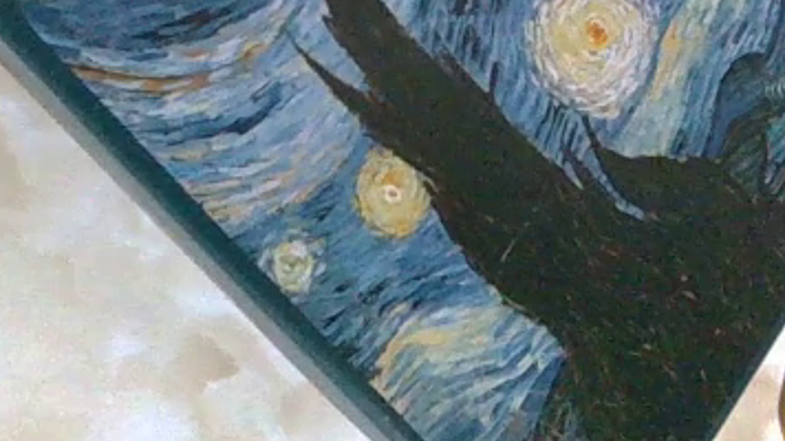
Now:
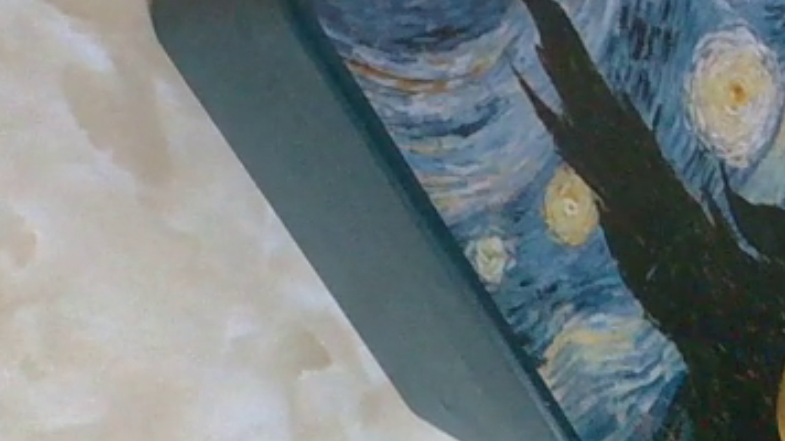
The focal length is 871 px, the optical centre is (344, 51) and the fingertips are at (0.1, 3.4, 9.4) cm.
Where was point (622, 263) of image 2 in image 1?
[468, 247]
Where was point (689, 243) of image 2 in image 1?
[551, 213]
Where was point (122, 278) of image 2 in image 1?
out of view
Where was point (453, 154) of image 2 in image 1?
[228, 154]
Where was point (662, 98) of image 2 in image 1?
[498, 54]
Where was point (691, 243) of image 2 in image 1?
[554, 213]
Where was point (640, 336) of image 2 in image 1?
[500, 325]
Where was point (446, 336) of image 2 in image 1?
[289, 348]
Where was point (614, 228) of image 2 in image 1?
[451, 209]
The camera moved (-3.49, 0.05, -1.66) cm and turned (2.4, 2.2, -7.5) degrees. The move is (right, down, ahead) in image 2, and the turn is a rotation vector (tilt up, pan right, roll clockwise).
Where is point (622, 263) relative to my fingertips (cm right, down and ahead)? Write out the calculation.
In image 1: (468, 247)
Lens distortion: small
Without the rotation = (468, 247) rotated by (-2.4, -2.2, 7.5) degrees = (406, 297)
Disparity in x = 406 - 622 = -216 px
Pixels from centre = 406 - 344 = 62 px
Depth = (focal length · move right - pixels from centre · move ahead) / disparity = (871 · (-3.49) - 62 · (-1.66)) / (-216) = (-3039.79 - (-102.92)) / (-216) = -2936.87 / (-216) = 13.6 cm
Right of the camera = (x - centre x) · depth / focal length = (622 - 344) · 13.6 / 871 = 4.3 cm
Down from the camera = (y - centre y) · depth / focal length = (263 - 51) · 13.6 / 871 = 3.3 cm
Offset = (right, down, depth) - fingertips = (4.3, 3.3, 13.6) - (0.1, 3.4, 9.4) = (4.2, -0.1, 4.2) cm
Between the fingers? no
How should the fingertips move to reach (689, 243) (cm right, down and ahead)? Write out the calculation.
In image 1: (551, 213)
Lens distortion: small
Without the rotation = (551, 213) rotated by (-2.4, -2.2, 7.5) degrees = (493, 273)
Disparity in x = 493 - 689 = -196 px
Pixels from centre = 493 - 344 = 149 px
Depth = (focal length · move right - pixels from centre · move ahead) / disparity = (871 · (-3.49) - 149 · (-1.66)) / (-196) = (-3039.79 - (-247.34)) / (-196) = -2792.45 / (-196) = 14.2 cm
Right of the camera = (x - centre x) · depth / focal length = (689 - 344) · 14.2 / 871 = 5.6 cm
Down from the camera = (y - centre y) · depth / focal length = (243 - 51) · 14.2 / 871 = 3.1 cm
Offset = (right, down, depth) - fingertips = (5.6, 3.1, 14.2) - (0.1, 3.4, 9.4) = (5.5, -0.3, 4.8) cm
Between the fingers? no
